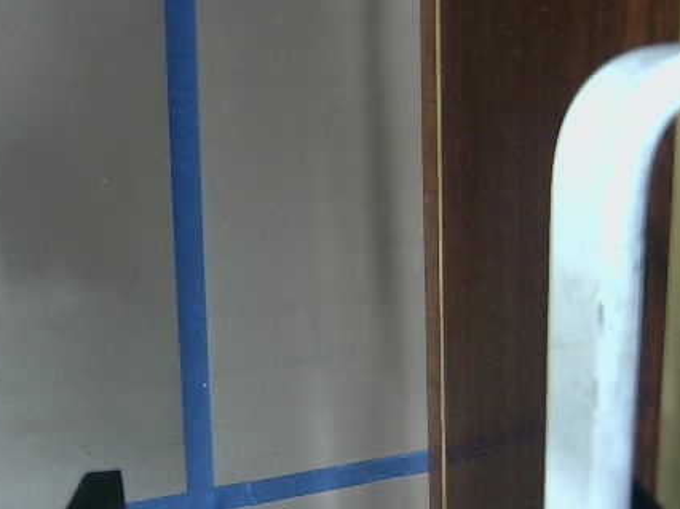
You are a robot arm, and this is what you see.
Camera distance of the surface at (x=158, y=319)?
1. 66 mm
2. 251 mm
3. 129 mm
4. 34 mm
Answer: 2
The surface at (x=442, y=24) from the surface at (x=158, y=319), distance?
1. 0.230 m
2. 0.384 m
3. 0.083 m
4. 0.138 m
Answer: 4
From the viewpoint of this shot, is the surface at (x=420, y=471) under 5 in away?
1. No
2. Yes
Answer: 1
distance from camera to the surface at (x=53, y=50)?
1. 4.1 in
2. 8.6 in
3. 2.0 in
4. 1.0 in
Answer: 2
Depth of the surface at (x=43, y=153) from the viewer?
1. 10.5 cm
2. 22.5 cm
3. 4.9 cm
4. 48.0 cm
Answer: 2
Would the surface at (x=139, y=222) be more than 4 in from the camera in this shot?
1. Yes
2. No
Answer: 1
